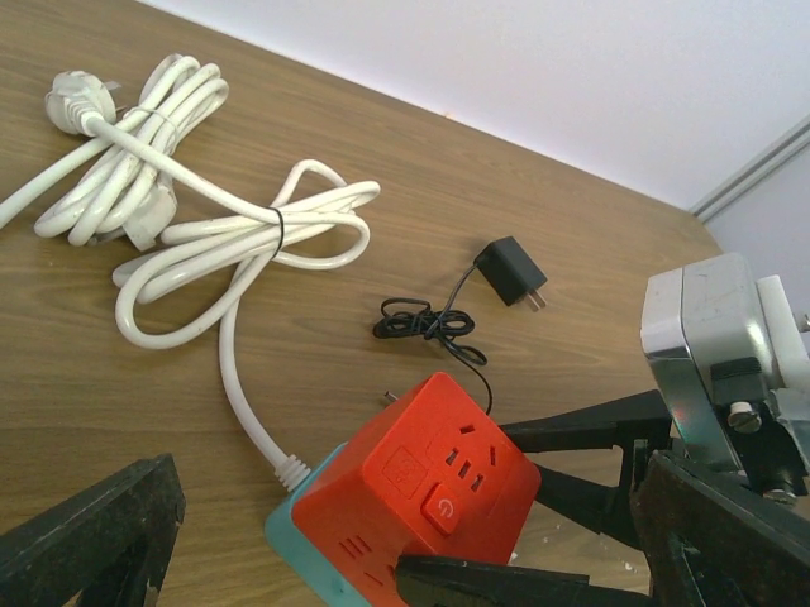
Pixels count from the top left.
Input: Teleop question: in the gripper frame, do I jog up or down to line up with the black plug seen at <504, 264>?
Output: Down
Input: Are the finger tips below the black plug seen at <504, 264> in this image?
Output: Yep
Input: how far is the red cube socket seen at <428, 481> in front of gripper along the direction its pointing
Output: Approx. 5 cm
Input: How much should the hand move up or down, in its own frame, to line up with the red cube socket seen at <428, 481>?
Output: Down: 5 cm
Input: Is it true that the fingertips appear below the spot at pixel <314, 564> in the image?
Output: Nope
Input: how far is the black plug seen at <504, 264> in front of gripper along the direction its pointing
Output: Approx. 29 cm
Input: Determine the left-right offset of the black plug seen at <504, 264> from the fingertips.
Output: Right: 8 cm
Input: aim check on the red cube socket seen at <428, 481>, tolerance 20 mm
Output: Nope
